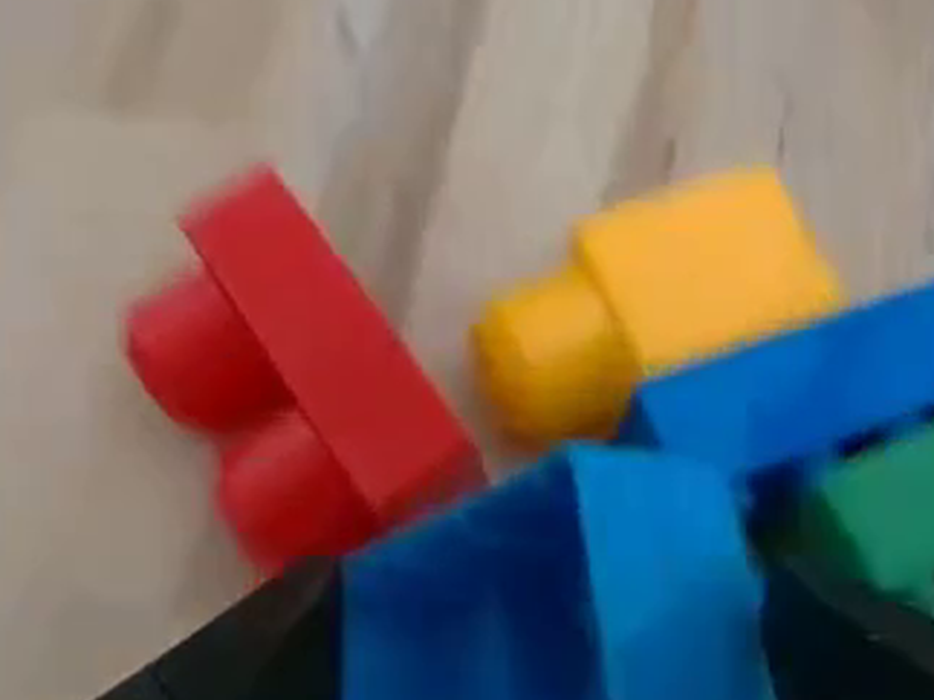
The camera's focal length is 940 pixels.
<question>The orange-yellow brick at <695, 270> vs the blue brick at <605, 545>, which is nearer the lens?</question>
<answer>The blue brick.</answer>
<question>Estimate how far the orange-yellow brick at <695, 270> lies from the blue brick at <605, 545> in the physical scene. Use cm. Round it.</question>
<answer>About 7 centimeters.</answer>
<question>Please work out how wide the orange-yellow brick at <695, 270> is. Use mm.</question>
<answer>About 29 millimeters.</answer>
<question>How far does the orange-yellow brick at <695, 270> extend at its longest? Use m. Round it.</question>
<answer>About 0.06 meters.</answer>
